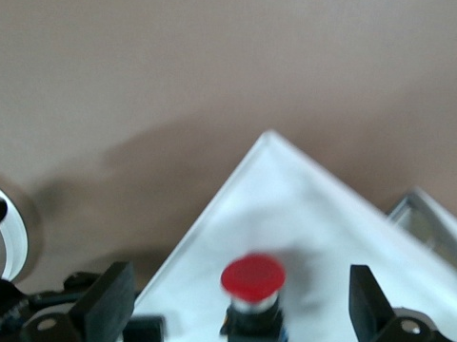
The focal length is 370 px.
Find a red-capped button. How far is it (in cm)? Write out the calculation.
Location: (252, 276)
Edges: (234, 297), (272, 258)
Span in pixels = √((272 − 234)² + (297 − 258)²) = 54 px
Physical span ≈ 3.3 cm
Depth = focal length × physical span / span in pixels = 370 × 3.3 / 54 = 22.6 cm
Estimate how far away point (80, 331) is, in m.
0.112
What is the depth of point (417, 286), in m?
0.208
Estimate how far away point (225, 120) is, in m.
0.374
